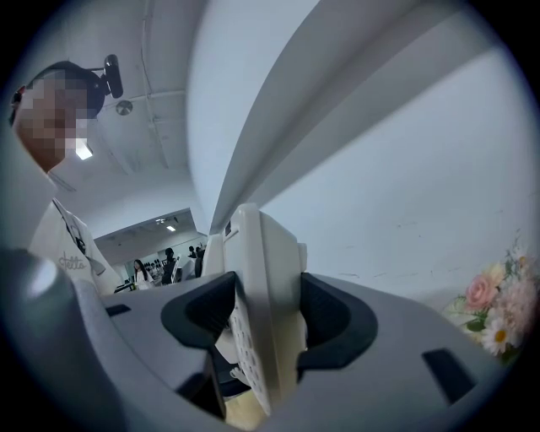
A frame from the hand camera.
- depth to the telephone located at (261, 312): 2.7 inches
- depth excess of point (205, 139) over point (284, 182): 6.8 inches
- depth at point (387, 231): 9.2 inches
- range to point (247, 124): 11.2 inches
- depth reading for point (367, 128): 8.1 inches
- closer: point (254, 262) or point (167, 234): point (254, 262)
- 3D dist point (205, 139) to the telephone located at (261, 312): 33.6 inches
